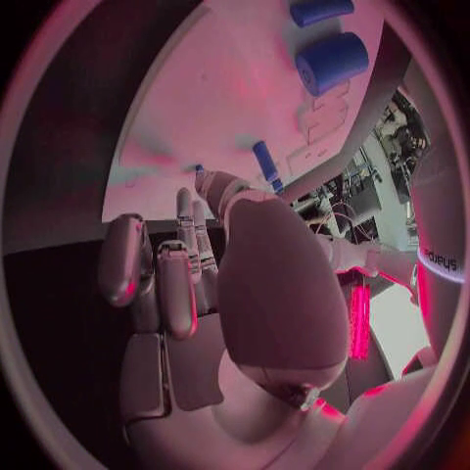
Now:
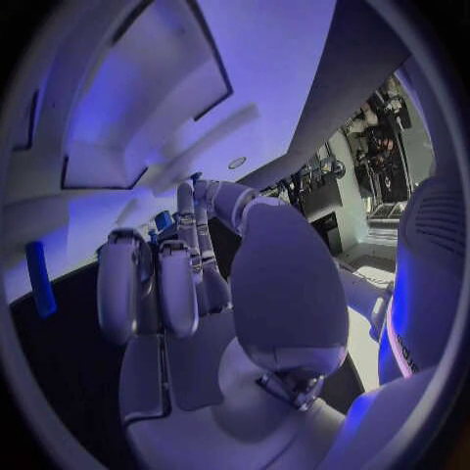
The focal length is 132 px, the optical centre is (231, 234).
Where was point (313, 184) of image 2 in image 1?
[353, 190]
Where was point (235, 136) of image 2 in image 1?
[327, 138]
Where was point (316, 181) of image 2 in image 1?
[356, 187]
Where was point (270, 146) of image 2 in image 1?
[335, 146]
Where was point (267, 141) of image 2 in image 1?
[335, 143]
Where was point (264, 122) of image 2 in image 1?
[337, 133]
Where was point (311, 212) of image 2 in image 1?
[353, 217]
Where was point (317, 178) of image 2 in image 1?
[356, 184]
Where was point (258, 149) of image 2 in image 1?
[330, 147]
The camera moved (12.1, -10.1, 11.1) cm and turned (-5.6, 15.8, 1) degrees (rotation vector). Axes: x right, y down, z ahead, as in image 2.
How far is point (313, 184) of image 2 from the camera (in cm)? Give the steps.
Match in image 1: (353, 190)
Lens distortion: too large to triangulate
Depth by eye ≈ 128.9 cm
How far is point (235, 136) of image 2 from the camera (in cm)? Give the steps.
Match in image 1: (327, 138)
Lens distortion: too large to triangulate
Depth by eye ≈ 10.0 cm
